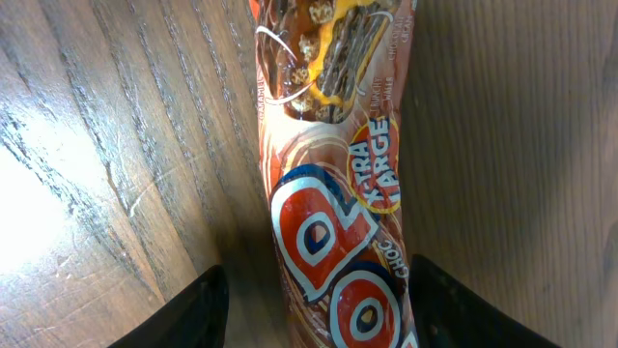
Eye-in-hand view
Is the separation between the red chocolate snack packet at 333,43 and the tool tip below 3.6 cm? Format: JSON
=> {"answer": false}
